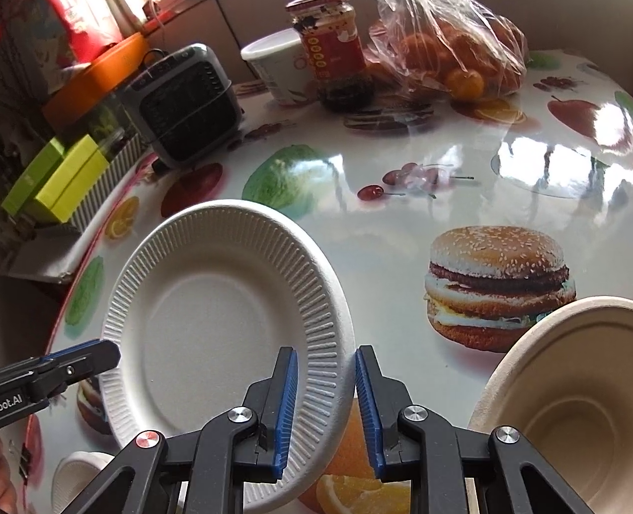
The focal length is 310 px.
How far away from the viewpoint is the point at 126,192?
1.265 feet

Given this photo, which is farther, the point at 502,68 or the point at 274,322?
the point at 502,68

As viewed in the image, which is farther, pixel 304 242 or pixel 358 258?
pixel 358 258

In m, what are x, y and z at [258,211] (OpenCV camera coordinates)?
(-0.032, -0.025, 0.164)

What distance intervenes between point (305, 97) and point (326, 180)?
0.567 feet

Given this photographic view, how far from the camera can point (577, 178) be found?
172 mm

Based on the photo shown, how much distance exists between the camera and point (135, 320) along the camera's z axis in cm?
17.3

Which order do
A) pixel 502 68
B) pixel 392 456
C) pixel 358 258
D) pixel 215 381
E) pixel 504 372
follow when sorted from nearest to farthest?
pixel 392 456 → pixel 504 372 → pixel 215 381 → pixel 358 258 → pixel 502 68

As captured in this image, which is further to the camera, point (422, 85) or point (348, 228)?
point (422, 85)

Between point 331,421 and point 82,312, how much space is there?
1.018 ft

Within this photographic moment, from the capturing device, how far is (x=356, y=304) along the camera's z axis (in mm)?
174

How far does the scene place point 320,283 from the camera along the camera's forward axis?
13.8cm

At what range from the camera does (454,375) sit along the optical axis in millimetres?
133

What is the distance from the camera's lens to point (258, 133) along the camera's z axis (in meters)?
0.340

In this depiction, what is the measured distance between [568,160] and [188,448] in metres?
0.306

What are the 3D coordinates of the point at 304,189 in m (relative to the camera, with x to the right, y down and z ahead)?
(-0.010, -0.056, 0.248)

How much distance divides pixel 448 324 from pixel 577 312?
72mm

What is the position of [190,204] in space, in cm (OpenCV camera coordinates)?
(-13.0, -5.6, 29.6)

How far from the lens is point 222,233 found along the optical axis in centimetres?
17.2

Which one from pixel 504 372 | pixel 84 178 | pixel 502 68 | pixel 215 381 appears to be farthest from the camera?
pixel 84 178

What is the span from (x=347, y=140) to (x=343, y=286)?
157 mm

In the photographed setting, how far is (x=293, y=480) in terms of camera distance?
101mm

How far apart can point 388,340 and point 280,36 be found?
383 mm
